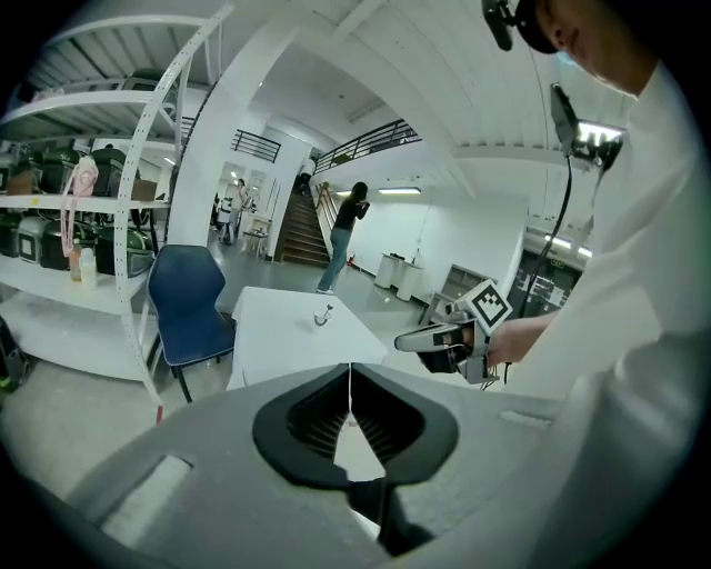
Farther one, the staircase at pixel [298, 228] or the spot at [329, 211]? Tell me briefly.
It would be the spot at [329, 211].

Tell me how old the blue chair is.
Can't tell from the photo.

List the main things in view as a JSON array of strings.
["metal shelving unit", "chair", "white table", "staircase", "people", "bottles", "black-and-white square marker", "gripper", "railing"]

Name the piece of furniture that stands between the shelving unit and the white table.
A blue chair.

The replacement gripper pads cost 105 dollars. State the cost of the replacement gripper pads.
105 dollars.

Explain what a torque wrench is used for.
It tightens a bolt or nut to a set torque.

